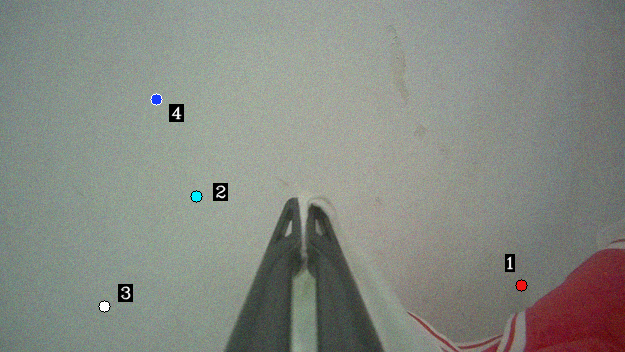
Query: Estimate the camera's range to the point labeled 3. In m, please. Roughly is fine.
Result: 0.24
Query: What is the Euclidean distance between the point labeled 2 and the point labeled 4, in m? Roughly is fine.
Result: 0.11
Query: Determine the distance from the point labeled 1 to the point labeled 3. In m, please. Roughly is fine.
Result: 0.56
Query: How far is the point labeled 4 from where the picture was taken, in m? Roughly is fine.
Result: 0.25
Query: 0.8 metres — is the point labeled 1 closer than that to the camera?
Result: yes
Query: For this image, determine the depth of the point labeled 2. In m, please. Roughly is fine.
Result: 0.26
